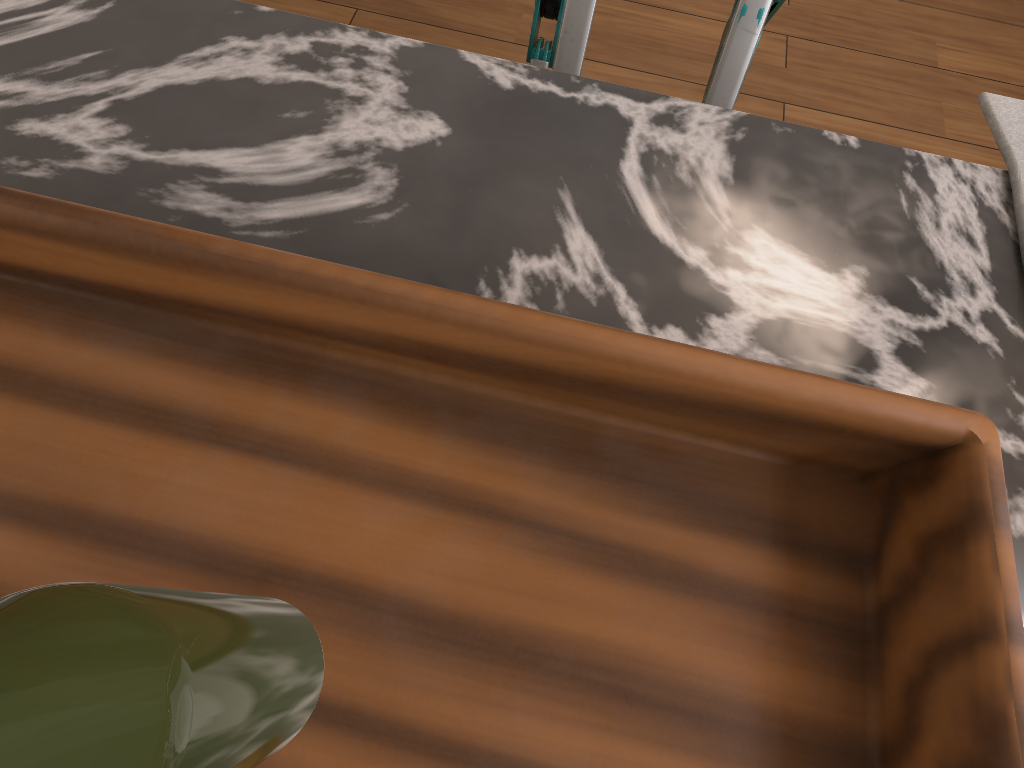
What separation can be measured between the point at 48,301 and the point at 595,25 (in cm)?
167.0

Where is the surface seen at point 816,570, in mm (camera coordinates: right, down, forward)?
(162, 99, 297)

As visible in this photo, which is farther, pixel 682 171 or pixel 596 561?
pixel 682 171

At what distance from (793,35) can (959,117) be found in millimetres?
508

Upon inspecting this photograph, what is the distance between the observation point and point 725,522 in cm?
30.3

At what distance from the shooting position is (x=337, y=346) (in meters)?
0.32

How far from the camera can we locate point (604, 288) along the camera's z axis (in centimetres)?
37.6

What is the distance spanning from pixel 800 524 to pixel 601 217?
23.7 cm

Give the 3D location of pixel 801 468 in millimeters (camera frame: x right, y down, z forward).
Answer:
(165, 48, 318)

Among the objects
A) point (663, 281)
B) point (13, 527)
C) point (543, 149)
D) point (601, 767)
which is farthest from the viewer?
point (543, 149)

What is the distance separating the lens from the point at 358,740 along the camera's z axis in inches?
9.99

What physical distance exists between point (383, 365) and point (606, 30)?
5.371 feet

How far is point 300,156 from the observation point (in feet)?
1.32

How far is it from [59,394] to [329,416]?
0.481 ft

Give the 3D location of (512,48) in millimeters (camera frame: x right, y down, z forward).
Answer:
(1, -918, 1527)

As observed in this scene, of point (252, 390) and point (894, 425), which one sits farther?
point (252, 390)

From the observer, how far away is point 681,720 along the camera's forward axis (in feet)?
0.87

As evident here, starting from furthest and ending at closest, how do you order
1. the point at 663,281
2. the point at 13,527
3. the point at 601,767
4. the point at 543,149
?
1. the point at 543,149
2. the point at 663,281
3. the point at 13,527
4. the point at 601,767

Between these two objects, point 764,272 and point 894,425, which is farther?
point 764,272

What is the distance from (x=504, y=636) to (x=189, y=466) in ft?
0.61

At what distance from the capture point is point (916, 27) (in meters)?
1.68

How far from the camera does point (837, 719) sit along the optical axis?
270 mm

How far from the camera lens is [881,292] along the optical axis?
15.38 inches
